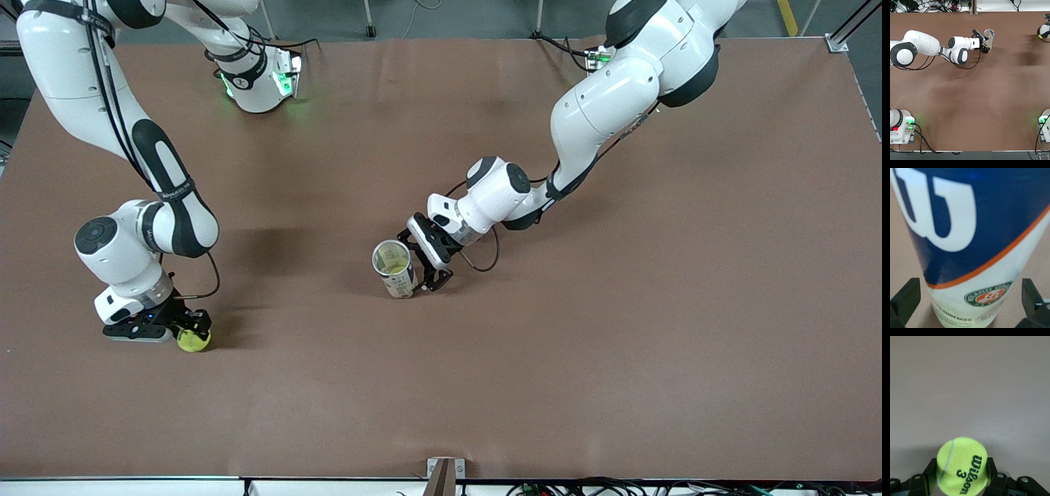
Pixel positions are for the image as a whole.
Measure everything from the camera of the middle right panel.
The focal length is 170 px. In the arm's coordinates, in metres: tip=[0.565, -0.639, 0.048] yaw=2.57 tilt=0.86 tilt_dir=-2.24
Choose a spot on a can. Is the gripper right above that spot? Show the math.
Can: at (971, 216)
Going straight down, the gripper lands at: (971, 288)
Offset right in the image ≈ -0.005 m
Offset up in the image ≈ -0.013 m (as if seen from straight overhead; perspective puts the point's pixel above the landing spot)
Image right, in the arm's axes = (cos(yaw), sin(yaw)) = (cos(2.57), sin(2.57)) = (-0.841, 0.541)
Image up, in the arm's axes = (-sin(yaw), cos(yaw)) = (-0.541, -0.841)
Move = offset right · image right + offset up · image up = -0.005 · (-0.841, 0.541) + (-0.013) · (-0.541, -0.841) = (0.011, 0.008) m
New position = tip + move = (0.565, -0.639) + (0.011, 0.008) = (0.576, -0.631) m
Distance to move = √(0.011² + 0.008²) = 0.014 m
Lined up (within 0.02 m)? 0.014 < 0.02, so yes
